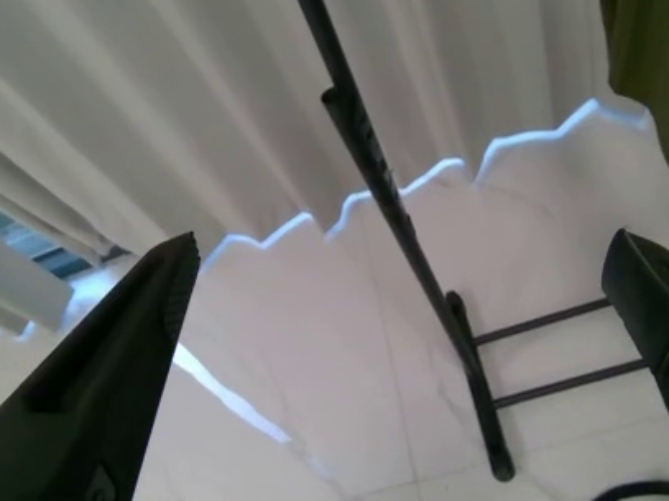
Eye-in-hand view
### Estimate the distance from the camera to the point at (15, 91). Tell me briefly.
Looks like 112.3 centimeters.

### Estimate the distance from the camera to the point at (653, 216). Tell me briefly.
Looks like 114.6 centimeters.

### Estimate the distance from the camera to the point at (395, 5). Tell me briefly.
Looks like 110.1 centimeters.

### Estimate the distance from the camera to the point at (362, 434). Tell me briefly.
Looks like 111.5 centimeters.

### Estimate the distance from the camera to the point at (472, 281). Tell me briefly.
Looks like 123.2 centimeters.

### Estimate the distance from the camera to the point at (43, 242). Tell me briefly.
Looks like 164.2 centimeters.

